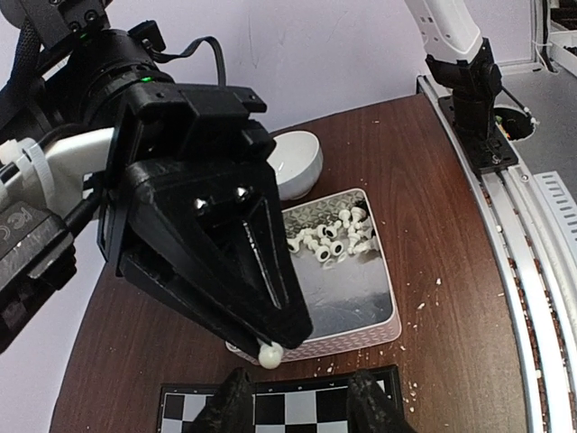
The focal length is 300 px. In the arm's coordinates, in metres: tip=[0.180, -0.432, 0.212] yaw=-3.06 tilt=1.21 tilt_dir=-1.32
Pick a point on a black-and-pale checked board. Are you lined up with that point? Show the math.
Black-and-pale checked board: pixel (309, 405)
Going straight down, the gripper lands at: (386, 423)
Error right in the image ≈ -0.067 m
Error up in the image ≈ 0.023 m
Image right, in the arm's axes = (cos(yaw), sin(yaw)) = (cos(-3.06), sin(-3.06)) = (-0.997, -0.082)
Image up, in the arm's axes = (-sin(yaw), cos(yaw)) = (0.082, -0.997)
Move = error right × image right + error up × image up = -0.067 × (-0.997, -0.082) + 0.023 × (0.082, -0.997) = (0.069, -0.017) m
New position = tip + move = (0.180, -0.432) + (0.069, -0.017) = (0.249, -0.449) m
Distance to move = √(0.069² + (-0.017)²) = 0.071 m
Lined up (within 0.02 m)? 0.071 ≥ 0.02, so no
